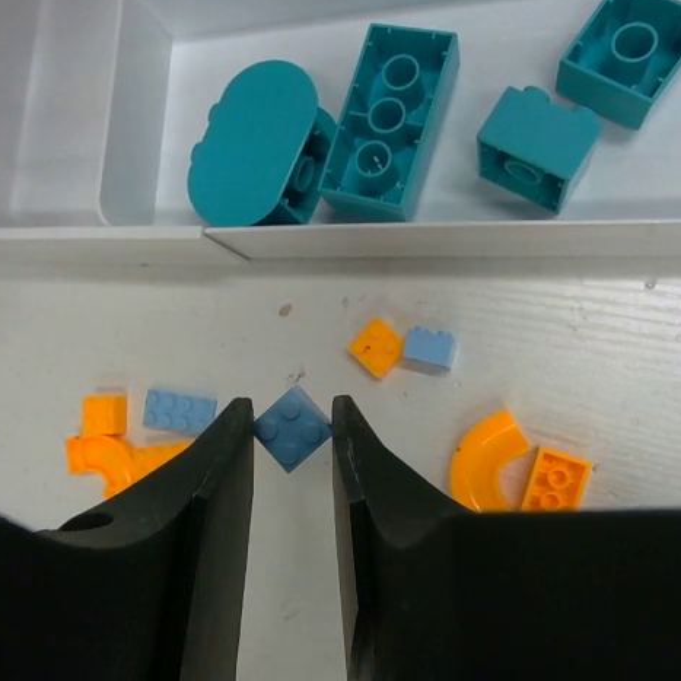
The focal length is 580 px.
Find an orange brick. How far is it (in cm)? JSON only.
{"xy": [556, 480], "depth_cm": 18.3}
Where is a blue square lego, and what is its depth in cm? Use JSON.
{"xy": [292, 429], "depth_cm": 15.0}
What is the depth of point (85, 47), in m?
0.274
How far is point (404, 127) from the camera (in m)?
0.197
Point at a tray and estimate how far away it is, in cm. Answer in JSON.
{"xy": [37, 127], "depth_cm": 27.8}
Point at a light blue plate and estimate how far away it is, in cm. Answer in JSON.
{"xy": [180, 409], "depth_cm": 23.5}
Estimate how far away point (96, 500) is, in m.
0.245
